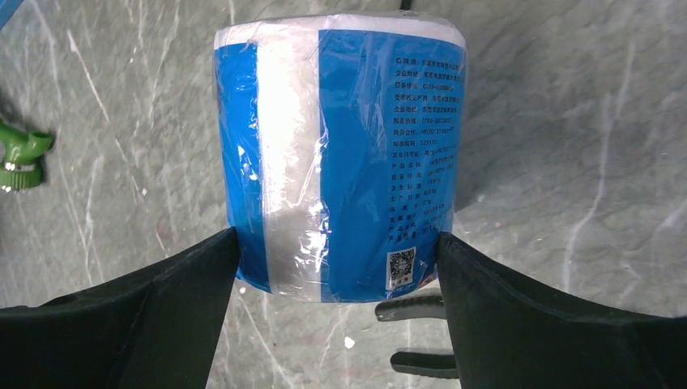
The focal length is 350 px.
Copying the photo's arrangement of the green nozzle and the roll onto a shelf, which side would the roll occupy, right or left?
right
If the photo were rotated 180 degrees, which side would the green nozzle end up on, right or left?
right
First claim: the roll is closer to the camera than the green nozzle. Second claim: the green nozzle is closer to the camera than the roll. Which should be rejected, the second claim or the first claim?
the second claim
